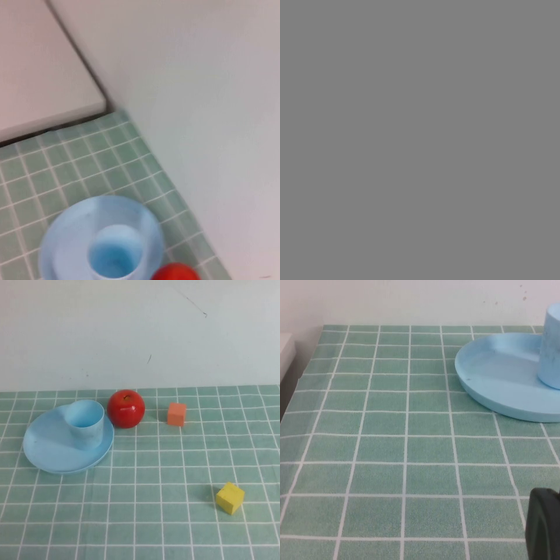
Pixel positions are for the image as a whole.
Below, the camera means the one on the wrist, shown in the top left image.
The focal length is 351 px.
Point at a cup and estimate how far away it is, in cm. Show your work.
Location: (113, 256)
Edges: (95, 238), (138, 265)
Apparent span = sqrt((138 - 95)**2 + (265 - 238)**2) = 51 px
Real span ~ 8.2 cm
Depth = focal length * real span / apparent span = 351 * 8.2 / 51 = 56.4 cm
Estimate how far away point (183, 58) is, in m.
0.483
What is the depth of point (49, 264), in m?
0.550
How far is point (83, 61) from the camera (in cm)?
92.3
